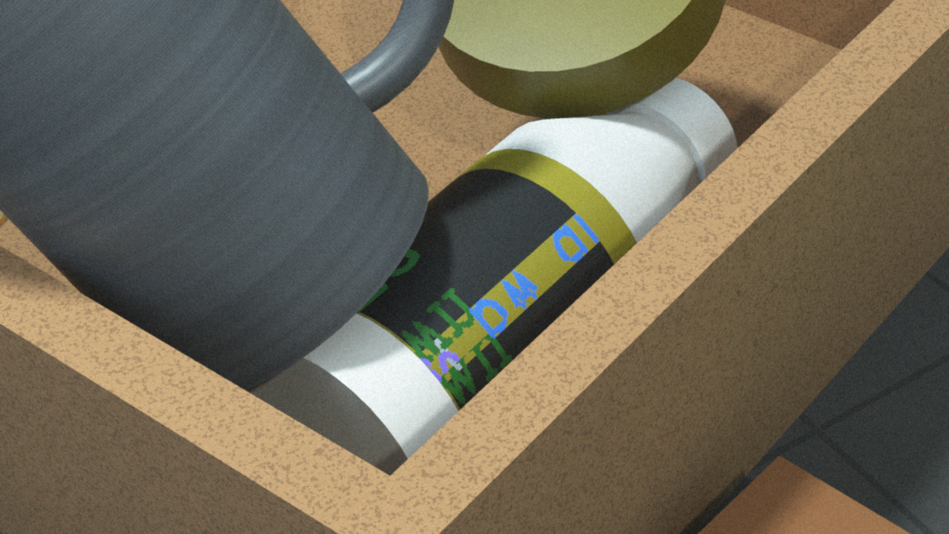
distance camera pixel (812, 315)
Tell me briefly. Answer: 390 millimetres, roughly.
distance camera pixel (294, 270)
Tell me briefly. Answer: 340 millimetres, roughly.
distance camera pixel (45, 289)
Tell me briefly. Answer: 339 millimetres, roughly.
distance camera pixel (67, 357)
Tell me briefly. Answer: 326 millimetres, roughly.
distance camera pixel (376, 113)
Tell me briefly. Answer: 491 millimetres, roughly.
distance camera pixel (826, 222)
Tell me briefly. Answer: 374 millimetres, roughly.
